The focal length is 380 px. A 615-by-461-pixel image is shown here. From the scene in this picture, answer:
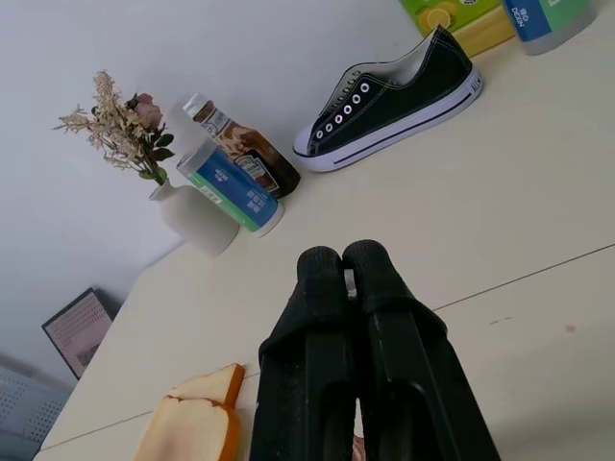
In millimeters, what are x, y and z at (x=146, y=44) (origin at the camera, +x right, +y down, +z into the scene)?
(-243, -286, 578)

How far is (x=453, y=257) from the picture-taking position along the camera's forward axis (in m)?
0.28

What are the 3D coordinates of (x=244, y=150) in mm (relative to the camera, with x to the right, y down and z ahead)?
(-86, -116, 549)

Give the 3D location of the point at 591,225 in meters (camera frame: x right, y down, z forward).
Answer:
(0.169, -0.003, 0.221)

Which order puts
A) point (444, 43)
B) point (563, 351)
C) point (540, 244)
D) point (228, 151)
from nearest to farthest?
point (563, 351), point (540, 244), point (444, 43), point (228, 151)

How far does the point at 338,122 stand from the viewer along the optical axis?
49.6cm

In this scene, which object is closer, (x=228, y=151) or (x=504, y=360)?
(x=504, y=360)

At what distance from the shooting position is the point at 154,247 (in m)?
0.88

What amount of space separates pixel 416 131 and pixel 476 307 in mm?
252

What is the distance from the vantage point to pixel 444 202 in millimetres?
327

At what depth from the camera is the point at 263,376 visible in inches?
2.52

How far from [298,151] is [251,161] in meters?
0.07

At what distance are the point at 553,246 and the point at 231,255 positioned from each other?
1.489 feet

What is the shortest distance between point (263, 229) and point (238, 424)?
287mm

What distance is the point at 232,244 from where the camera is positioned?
2.052 feet

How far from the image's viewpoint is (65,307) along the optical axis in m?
1.08

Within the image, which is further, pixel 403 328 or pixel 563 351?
pixel 563 351

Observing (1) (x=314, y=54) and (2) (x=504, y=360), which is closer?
(2) (x=504, y=360)

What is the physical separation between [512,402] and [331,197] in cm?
32.9

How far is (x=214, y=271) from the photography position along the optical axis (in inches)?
23.82

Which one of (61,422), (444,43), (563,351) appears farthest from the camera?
(61,422)

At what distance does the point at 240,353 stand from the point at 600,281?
31.6 cm

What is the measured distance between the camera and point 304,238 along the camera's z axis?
0.46m
